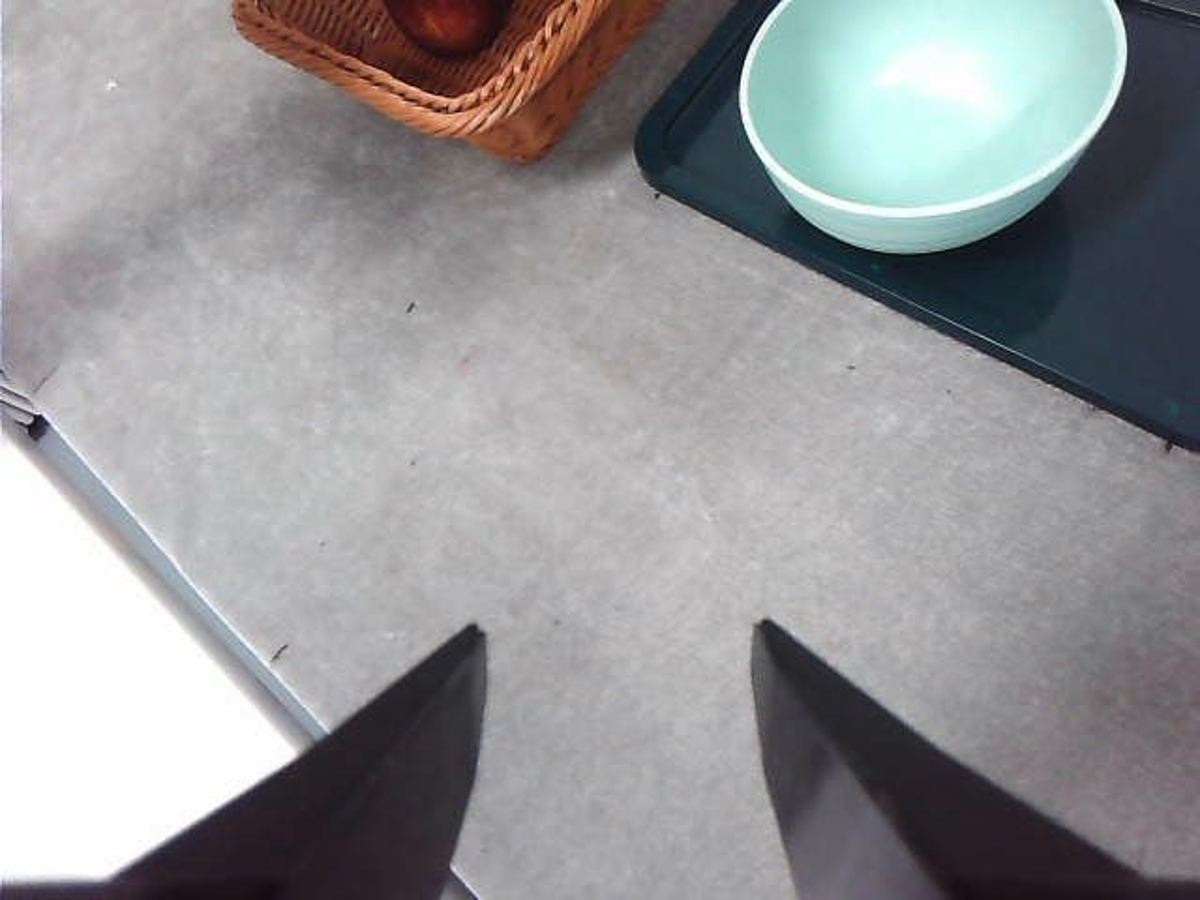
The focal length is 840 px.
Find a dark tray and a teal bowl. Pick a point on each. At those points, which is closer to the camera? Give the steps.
Dark tray: pixel (1080, 295), depth ~ 29.5 cm
Teal bowl: pixel (914, 122), depth ~ 33.6 cm
Compare the depths: 29.5 < 33.6
Answer: dark tray
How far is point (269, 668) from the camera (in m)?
0.339
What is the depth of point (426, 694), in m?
0.099
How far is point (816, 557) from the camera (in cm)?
29.1
